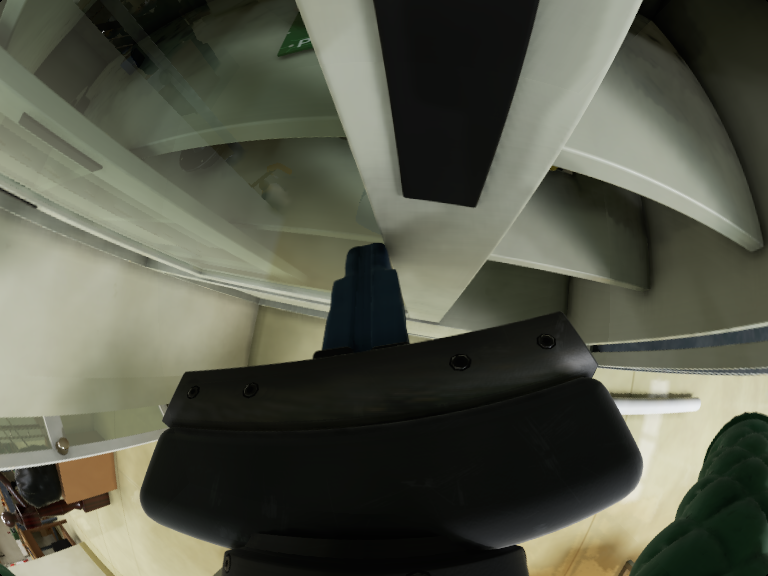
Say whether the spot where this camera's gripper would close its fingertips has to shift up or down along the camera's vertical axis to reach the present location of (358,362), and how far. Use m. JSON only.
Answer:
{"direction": "down", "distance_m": 0.032}

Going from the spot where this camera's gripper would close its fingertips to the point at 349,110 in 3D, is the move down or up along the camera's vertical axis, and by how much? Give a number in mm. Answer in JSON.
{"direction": "up", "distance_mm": 23}

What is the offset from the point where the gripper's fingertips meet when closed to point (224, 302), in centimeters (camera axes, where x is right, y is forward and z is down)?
(-61.4, 85.4, 7.1)

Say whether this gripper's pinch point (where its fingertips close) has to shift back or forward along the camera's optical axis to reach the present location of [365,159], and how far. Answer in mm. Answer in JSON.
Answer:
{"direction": "back", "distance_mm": 82}

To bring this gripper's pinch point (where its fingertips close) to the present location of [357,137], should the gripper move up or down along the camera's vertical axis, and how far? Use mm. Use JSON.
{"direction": "up", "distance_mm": 21}

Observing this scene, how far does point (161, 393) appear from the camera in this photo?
2.271 feet

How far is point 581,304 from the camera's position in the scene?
1.292ft

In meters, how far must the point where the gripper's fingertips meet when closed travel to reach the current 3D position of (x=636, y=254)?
0.304

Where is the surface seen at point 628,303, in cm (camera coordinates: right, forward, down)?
(30.3, 26.7, 1.9)

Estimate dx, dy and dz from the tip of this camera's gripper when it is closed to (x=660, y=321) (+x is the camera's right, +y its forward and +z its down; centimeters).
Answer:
(29.8, 5.0, 4.9)

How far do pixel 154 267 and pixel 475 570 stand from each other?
2.681 ft

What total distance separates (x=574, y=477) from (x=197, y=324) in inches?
42.62

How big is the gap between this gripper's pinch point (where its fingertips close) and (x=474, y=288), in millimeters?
356

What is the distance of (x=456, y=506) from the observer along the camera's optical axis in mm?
34

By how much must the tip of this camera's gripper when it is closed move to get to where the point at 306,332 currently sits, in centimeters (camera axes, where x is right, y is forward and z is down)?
(-32.9, 105.9, 20.7)

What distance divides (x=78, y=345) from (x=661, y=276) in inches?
41.67

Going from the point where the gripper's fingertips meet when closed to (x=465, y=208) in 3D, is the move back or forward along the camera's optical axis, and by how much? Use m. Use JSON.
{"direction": "back", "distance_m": 0.067}

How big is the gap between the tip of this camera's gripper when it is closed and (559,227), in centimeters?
21.8

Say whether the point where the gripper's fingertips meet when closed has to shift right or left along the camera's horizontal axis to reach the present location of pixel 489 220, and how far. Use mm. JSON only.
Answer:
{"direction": "right", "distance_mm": 42}

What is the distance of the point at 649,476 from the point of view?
32.45 inches
